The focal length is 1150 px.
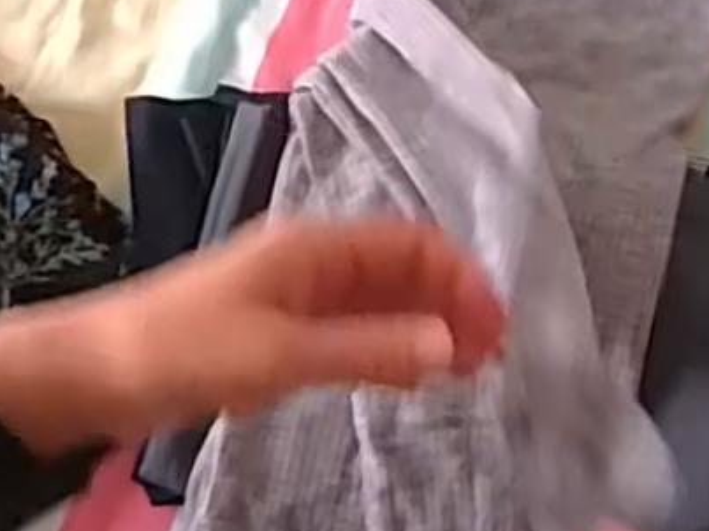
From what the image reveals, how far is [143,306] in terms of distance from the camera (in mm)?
358

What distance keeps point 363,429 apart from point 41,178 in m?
0.198

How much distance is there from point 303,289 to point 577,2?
0.333 meters

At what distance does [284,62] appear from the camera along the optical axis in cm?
63.8

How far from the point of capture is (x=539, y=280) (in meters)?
0.487

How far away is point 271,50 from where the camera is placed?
639 millimetres

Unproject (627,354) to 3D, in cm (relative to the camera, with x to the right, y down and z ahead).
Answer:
(12.8, 4.2, 52.8)

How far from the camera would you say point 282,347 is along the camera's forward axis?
14.16 inches

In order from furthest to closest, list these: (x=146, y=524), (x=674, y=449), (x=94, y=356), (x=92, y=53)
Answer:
1. (x=92, y=53)
2. (x=146, y=524)
3. (x=674, y=449)
4. (x=94, y=356)

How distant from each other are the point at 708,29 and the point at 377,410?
0.283 m

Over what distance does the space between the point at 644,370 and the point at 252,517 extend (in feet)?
0.643

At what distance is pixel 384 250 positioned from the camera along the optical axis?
38.1 cm

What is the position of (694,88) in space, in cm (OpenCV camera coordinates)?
(18.1, -9.5, 59.9)

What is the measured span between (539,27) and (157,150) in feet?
0.709

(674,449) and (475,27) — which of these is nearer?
(674,449)

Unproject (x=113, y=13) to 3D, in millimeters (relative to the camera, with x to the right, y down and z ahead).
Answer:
(-132, -140, 657)

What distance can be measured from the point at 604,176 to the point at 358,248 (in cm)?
21.3

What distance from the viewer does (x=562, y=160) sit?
1.835 feet

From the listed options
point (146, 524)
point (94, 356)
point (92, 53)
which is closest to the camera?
point (94, 356)

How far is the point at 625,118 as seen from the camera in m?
0.581

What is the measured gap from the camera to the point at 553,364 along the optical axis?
458 millimetres
